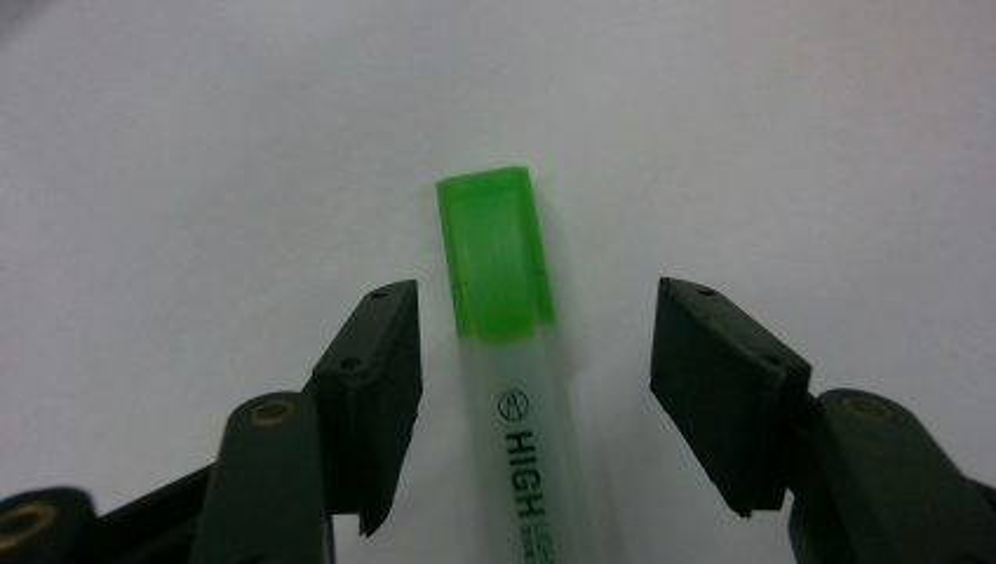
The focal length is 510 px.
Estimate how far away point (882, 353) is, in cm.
13.0
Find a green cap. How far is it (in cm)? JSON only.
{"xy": [499, 285], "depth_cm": 13.2}
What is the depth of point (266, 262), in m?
0.143
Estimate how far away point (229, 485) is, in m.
0.054
